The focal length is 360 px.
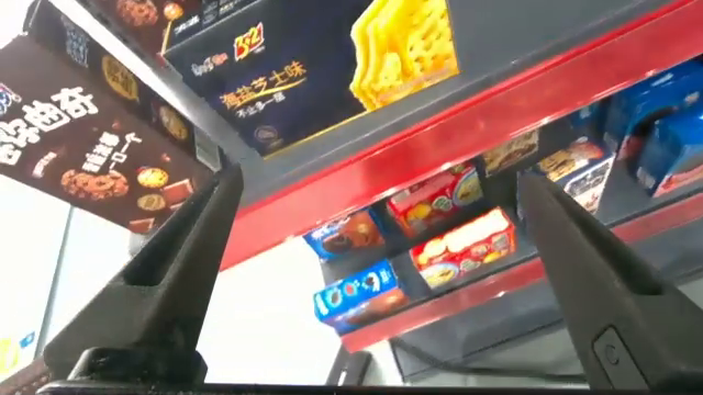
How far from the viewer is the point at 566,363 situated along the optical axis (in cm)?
82.4

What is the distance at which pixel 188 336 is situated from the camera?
0.288 ft

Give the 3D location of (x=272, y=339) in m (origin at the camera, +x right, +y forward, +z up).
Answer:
(-0.259, 1.152, -0.432)

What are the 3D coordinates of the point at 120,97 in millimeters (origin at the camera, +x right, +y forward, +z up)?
(-127, 193, 58)

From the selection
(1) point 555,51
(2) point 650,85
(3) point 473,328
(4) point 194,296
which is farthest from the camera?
(3) point 473,328

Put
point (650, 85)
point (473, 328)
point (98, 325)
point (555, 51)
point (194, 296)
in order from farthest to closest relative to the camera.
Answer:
point (473, 328) → point (650, 85) → point (555, 51) → point (194, 296) → point (98, 325)

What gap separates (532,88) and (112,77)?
0.25 metres

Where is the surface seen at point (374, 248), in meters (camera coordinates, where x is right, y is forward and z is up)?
(0.034, 0.626, -0.076)

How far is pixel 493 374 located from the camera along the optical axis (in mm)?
846

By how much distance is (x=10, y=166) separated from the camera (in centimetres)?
20.1

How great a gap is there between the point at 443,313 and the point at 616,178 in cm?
33.6

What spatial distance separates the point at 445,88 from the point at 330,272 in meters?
0.46

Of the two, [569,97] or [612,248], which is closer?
[612,248]

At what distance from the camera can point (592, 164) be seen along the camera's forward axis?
42.8cm

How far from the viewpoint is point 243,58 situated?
19.8 centimetres

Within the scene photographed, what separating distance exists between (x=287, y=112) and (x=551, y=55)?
16.9 centimetres

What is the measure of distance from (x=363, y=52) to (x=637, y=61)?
0.17 meters

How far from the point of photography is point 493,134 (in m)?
0.24

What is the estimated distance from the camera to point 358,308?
0.53 meters

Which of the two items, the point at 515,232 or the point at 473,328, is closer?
the point at 515,232

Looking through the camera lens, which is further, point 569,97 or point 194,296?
point 569,97

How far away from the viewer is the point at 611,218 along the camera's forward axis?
20.64 inches

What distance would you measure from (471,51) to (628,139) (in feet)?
1.35
